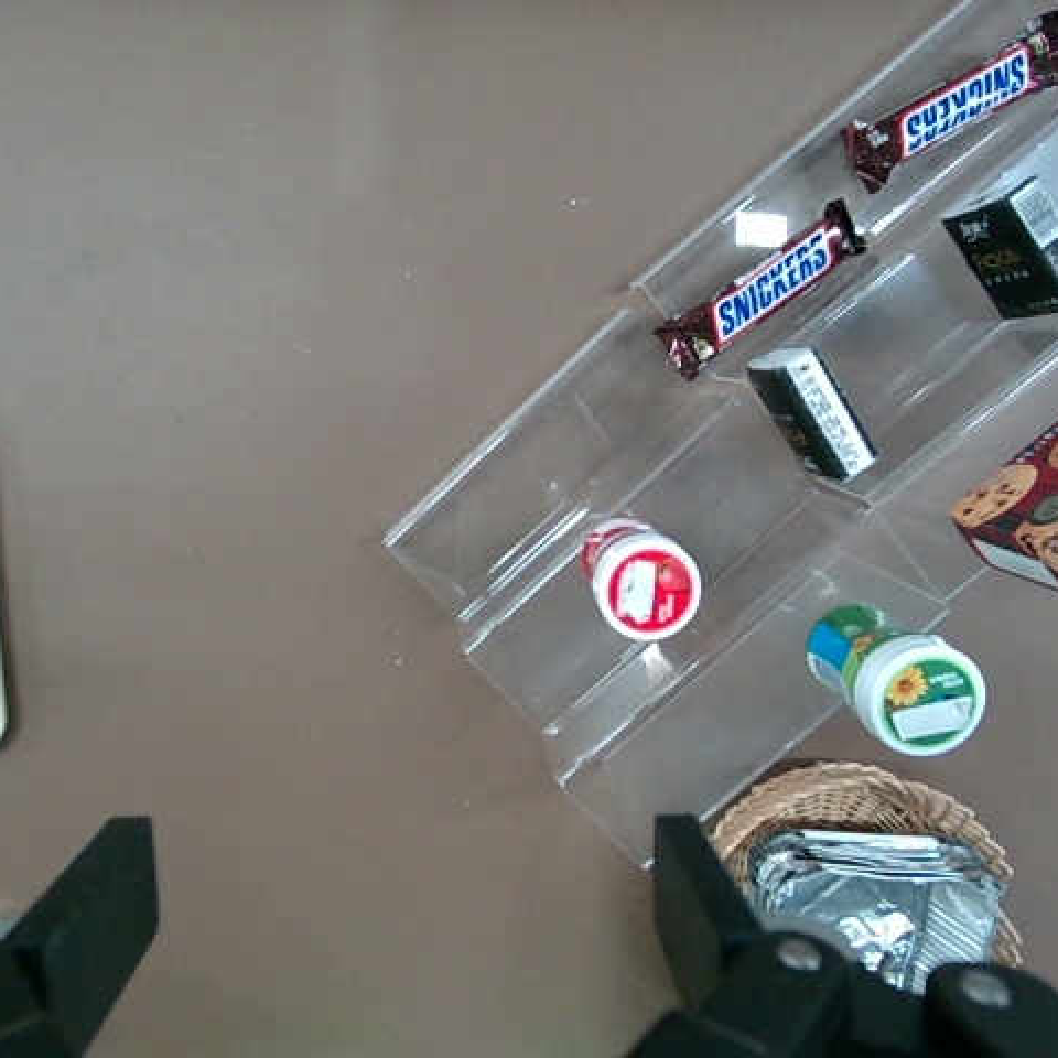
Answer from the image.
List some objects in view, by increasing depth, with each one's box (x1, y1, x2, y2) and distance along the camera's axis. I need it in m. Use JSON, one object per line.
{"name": "white green bottle", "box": [807, 604, 987, 756], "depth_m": 0.377}
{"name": "white red bottle", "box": [582, 516, 701, 641], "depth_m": 0.412}
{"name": "chocolate bar", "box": [655, 201, 866, 379], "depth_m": 0.517}
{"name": "wicker basket", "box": [712, 763, 1021, 968], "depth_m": 0.616}

